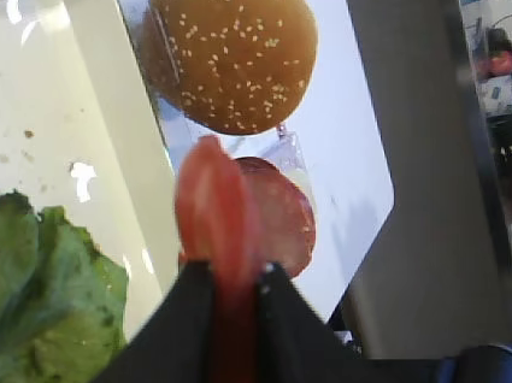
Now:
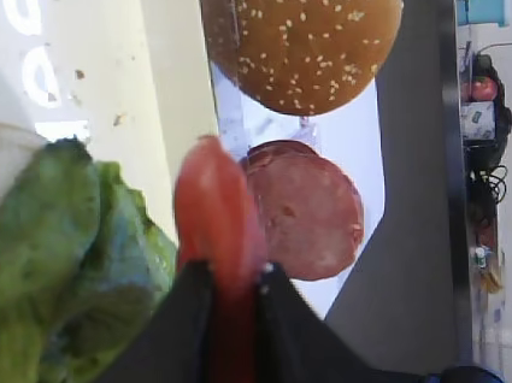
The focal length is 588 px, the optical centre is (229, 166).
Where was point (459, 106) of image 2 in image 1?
[476, 85]
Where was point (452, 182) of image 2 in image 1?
[481, 162]
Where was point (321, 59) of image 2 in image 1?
[250, 84]
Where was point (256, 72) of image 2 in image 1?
[198, 103]
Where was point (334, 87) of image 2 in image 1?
[268, 106]
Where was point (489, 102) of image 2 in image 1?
[507, 76]
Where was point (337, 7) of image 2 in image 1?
[254, 38]
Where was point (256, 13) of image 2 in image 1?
[186, 53]
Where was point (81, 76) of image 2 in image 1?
[30, 135]
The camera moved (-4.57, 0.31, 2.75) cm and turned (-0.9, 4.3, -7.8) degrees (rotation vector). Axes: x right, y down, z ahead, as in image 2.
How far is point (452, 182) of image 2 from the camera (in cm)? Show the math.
Same point in image 1: (481, 162)
Lens distortion: small
Corrected for the turn = (481, 162) rotated by (0.9, -4.3, 7.8) degrees = (429, 183)
Parallax in x = 429 - 452 = -23 px
Pixels from centre = 429 - 229 = 200 px
Depth = (focal length × move right - pixels from centre × move ahead) / parallax = (588 × (-4.57) - 200 × 2.75) / (-23) = (-2687.16 - 550) / (-23) = -3237.16 / (-23) = 140.7 cm
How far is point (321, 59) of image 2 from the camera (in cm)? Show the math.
Same point in image 1: (250, 84)
Lens distortion: small
Corrected for the turn = (250, 84) rotated by (0.9, -4.3, 7.8) degrees = (218, 75)
Parallax in x = 218 - 321 = -103 px
Pixels from centre = 218 - 229 = -11 px
Depth = (focal length × move right - pixels from centre × move ahead) / parallax = (588 × (-4.57) - (-11) × 2.75) / (-103) = (-2687.16 - (-30.25)) / (-103) = -2656.91 / (-103) = 25.8 cm
